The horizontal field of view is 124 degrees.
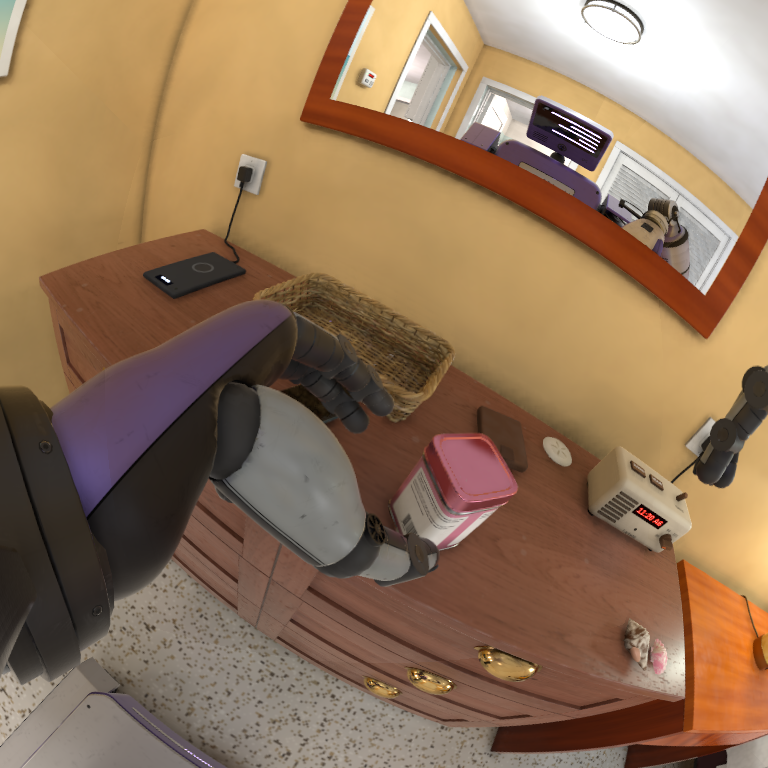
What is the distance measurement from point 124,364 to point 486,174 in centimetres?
58.0

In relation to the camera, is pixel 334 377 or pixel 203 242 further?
pixel 203 242

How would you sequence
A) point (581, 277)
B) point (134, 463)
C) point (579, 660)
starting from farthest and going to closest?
point (581, 277) → point (579, 660) → point (134, 463)

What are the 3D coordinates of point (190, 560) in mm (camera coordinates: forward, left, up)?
(711, 476, -434)

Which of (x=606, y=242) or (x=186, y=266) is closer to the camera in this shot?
(x=606, y=242)

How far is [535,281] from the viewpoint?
22.33 inches

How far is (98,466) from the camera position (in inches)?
2.61

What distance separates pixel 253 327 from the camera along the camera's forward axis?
15.6cm

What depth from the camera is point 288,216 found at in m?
0.70

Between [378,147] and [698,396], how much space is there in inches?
30.76

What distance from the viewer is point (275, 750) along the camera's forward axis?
0.54 metres

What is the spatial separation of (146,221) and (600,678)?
4.958ft

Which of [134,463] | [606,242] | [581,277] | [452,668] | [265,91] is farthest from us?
[265,91]

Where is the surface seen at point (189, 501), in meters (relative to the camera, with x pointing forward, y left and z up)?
(0.093, 0.059, -0.036)

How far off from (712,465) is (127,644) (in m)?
1.23

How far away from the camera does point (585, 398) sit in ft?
2.03

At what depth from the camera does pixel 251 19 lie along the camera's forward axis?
0.48 m

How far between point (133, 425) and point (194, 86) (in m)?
1.06

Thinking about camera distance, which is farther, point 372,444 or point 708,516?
point 708,516

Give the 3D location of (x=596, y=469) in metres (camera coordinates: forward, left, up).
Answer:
(0.524, -0.365, -0.147)

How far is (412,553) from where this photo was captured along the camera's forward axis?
19.5 centimetres

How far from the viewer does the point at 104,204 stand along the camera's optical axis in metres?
0.74

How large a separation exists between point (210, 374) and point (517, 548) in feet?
1.37
